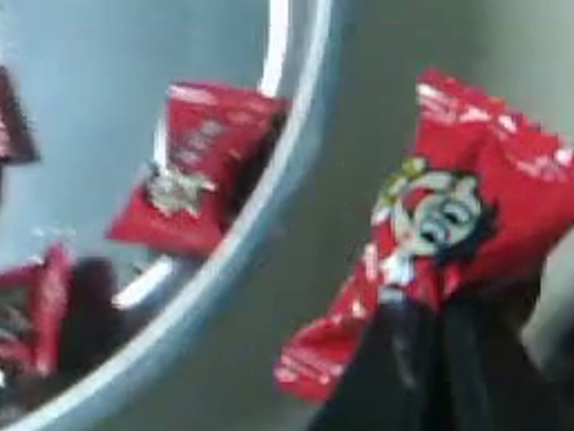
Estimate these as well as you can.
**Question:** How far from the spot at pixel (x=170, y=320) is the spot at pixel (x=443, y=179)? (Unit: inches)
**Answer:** roughly 5.4 in

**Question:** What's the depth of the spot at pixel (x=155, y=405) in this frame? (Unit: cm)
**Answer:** About 28.0 cm.

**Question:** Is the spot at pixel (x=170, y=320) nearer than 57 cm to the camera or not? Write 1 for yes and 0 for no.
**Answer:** 1

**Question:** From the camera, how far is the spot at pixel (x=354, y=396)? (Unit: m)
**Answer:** The spot at pixel (x=354, y=396) sits about 0.095 m away.

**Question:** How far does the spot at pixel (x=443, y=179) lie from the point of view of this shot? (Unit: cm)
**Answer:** 11.3 cm from the camera.

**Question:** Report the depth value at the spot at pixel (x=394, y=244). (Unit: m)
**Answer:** Maybe 0.113 m.

